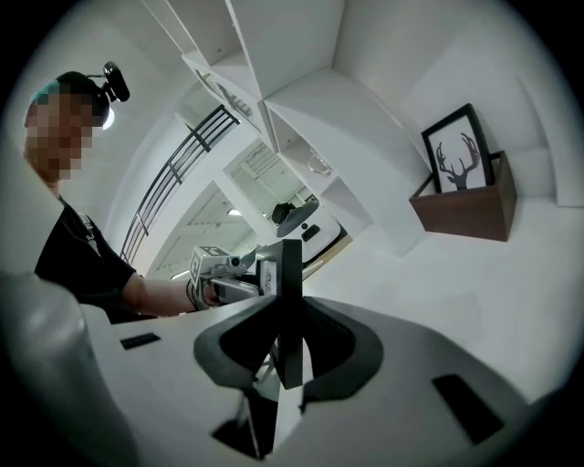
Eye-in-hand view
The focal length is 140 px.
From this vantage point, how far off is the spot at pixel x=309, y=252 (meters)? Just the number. 1.121
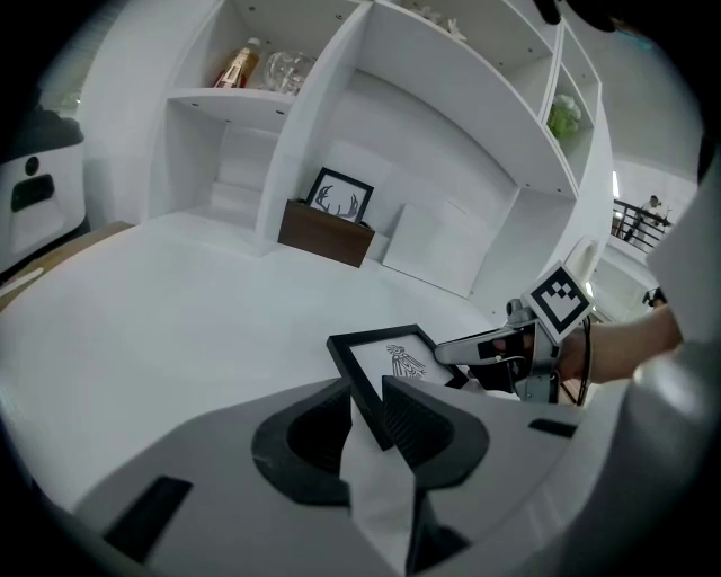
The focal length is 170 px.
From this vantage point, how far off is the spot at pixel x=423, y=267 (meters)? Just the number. 0.546
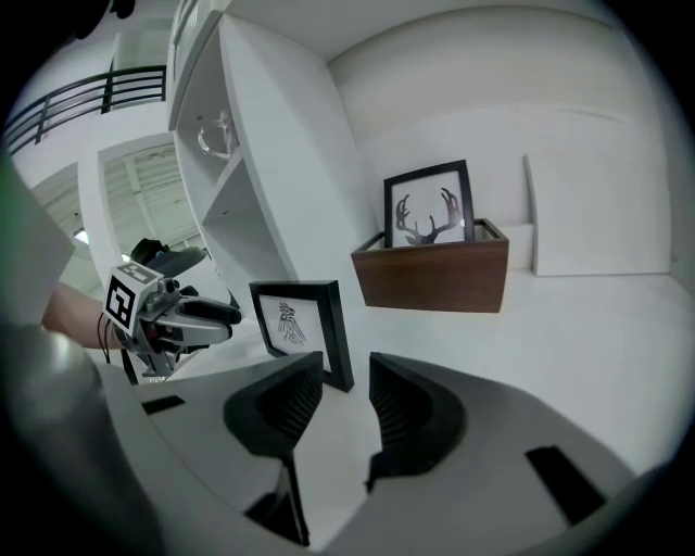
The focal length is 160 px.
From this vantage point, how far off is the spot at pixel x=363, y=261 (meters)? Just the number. 0.235
